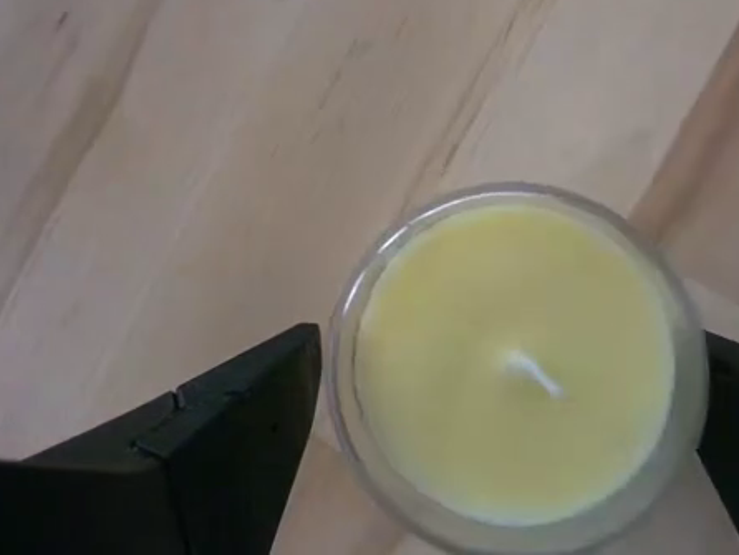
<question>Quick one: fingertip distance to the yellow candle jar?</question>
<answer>Around 30 millimeters.</answer>
